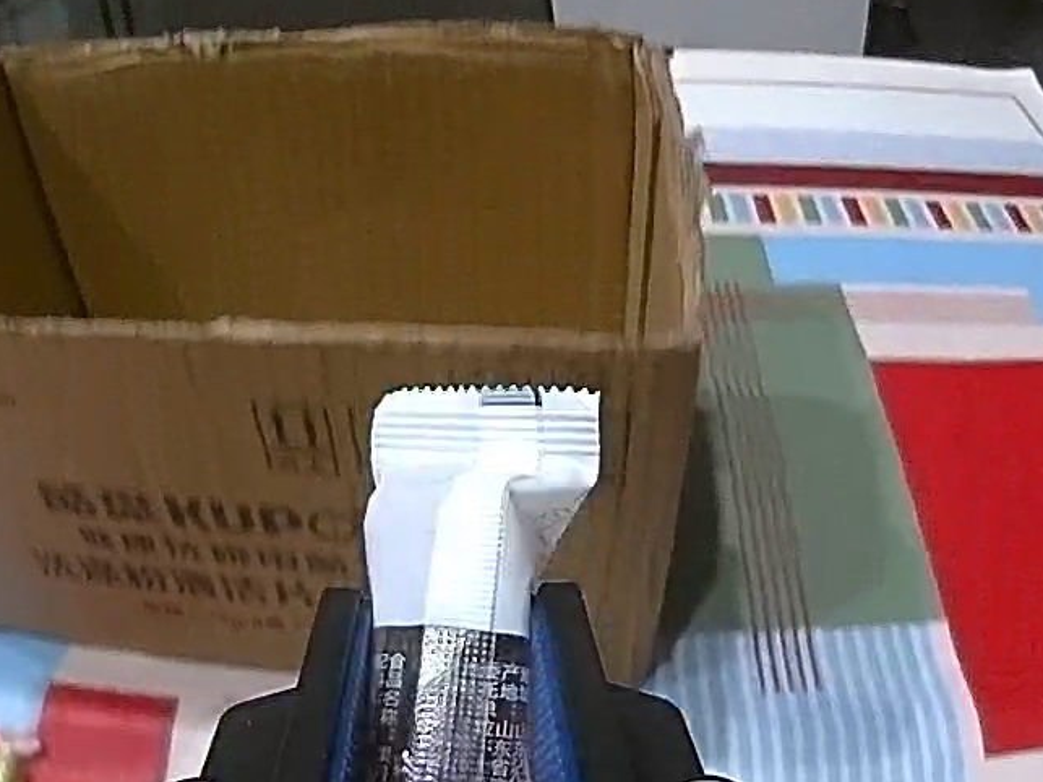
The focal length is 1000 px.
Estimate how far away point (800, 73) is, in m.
0.609
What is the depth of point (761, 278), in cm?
44.8
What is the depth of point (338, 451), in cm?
22.3
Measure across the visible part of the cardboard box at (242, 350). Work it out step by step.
Actual size ≈ 20.2 cm
Edge pixels: (237, 663), (249, 35)
Apparent size = √((249 - 237)² + (663 - 35)²) = 628 px
